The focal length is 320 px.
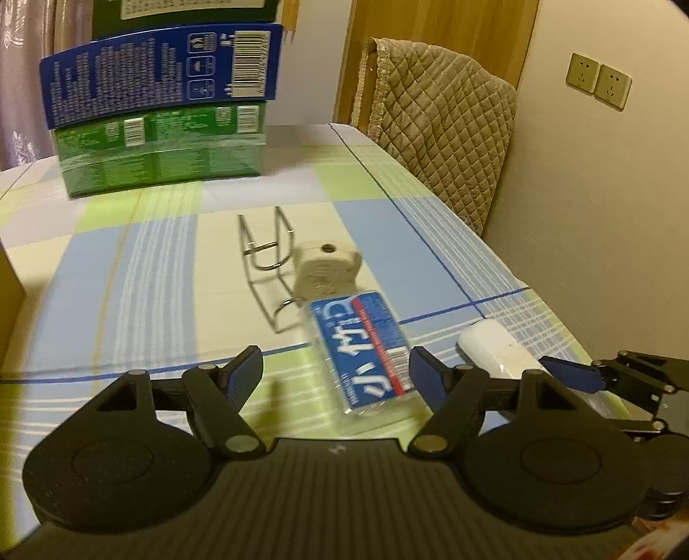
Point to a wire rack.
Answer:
[267, 259]

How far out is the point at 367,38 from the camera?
1.547 ft

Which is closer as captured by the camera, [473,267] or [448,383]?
[448,383]

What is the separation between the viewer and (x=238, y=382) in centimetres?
11.0

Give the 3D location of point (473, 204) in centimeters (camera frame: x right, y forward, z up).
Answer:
(33.9, 74.3, 17.1)

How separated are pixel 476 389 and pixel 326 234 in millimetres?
240

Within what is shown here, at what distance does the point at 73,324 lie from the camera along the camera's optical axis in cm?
18.1

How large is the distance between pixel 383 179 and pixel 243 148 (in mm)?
186

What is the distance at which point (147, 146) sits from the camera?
0.294 m

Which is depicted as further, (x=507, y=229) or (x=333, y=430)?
(x=507, y=229)

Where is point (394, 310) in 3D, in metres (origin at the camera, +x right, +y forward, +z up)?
(0.044, 0.245, -0.029)

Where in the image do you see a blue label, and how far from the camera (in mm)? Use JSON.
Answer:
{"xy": [364, 349], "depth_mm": 176}

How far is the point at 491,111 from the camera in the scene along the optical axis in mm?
601

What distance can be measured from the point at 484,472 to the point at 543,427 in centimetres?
2.2

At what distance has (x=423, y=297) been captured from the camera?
0.855 feet

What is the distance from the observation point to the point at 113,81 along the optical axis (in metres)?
0.229

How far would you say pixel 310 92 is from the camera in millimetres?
659

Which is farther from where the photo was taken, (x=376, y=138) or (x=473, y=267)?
(x=376, y=138)

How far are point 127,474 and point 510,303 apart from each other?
0.302m

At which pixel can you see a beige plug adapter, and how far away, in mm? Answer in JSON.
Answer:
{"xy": [325, 272], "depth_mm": 209}
